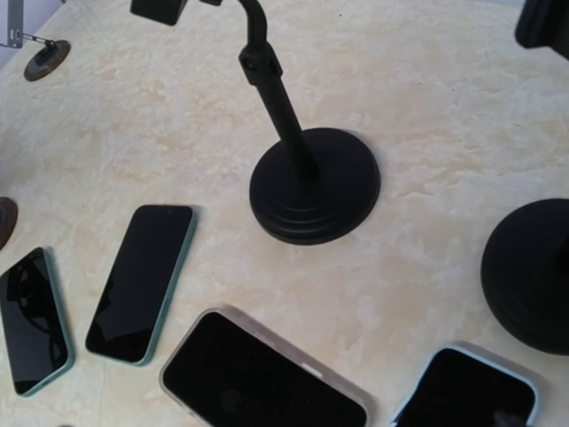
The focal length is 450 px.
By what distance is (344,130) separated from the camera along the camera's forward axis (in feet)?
1.34

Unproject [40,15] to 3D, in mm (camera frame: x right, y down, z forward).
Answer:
(-497, -411, 830)

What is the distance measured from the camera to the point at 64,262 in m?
0.43

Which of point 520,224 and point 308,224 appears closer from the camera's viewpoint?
point 520,224

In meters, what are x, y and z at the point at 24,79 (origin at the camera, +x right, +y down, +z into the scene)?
(-0.433, -0.228, 0.691)

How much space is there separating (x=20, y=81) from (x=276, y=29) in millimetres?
469

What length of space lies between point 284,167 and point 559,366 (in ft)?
0.85

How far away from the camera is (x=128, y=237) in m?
0.41

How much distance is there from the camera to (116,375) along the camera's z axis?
0.35m

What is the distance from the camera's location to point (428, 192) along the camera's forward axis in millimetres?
351

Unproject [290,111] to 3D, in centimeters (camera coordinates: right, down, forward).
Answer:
(0.7, -7.1, 31.0)

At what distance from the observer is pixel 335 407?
279 mm

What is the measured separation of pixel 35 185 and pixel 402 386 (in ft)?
1.56

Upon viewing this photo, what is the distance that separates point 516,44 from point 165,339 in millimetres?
425

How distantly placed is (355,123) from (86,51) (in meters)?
0.48

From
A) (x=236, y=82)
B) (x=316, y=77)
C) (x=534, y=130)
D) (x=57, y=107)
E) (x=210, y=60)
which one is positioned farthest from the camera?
(x=57, y=107)

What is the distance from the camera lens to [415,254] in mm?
327

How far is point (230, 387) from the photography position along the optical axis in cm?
30.6

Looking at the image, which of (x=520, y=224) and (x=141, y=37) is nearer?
(x=520, y=224)

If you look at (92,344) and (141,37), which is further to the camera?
(141,37)

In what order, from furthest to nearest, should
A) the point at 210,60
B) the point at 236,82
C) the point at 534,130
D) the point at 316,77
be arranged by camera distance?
the point at 210,60, the point at 236,82, the point at 316,77, the point at 534,130

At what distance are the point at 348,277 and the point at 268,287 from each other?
0.206 ft

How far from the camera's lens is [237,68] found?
0.51 metres
